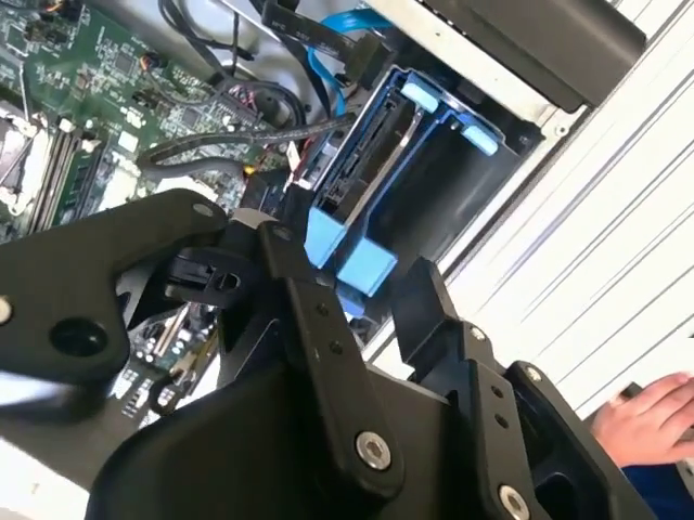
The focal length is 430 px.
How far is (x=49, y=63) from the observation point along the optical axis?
325 mm

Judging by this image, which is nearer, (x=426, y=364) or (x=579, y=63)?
(x=426, y=364)

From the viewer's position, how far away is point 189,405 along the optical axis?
6.7 centimetres

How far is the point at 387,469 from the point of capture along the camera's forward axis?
0.209 feet

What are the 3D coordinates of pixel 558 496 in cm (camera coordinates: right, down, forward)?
(4.6, 5.2, 9.2)

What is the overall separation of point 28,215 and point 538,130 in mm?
413

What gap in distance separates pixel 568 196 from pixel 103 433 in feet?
1.208

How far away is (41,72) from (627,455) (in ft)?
2.538

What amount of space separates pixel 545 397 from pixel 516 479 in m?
0.038

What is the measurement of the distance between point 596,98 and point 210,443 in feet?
0.576

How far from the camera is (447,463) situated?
80 mm

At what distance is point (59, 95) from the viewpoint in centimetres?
33.4

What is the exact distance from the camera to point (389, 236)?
0.799 feet

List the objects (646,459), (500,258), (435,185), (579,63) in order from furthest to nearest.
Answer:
1. (646,459)
2. (500,258)
3. (435,185)
4. (579,63)

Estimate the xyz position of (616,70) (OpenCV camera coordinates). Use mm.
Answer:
(101, -70, 158)

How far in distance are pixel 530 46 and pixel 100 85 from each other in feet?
1.028

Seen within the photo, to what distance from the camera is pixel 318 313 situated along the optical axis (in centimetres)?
8.9

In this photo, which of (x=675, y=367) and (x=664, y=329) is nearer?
(x=664, y=329)

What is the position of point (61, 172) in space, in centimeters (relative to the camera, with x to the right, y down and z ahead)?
(-23.0, -6.9, 34.4)

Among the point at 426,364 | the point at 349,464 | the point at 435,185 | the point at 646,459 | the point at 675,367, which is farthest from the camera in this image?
the point at 646,459

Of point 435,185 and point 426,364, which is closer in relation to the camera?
point 426,364

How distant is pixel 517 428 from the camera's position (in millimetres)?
86

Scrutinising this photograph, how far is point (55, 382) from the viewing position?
0.189 ft
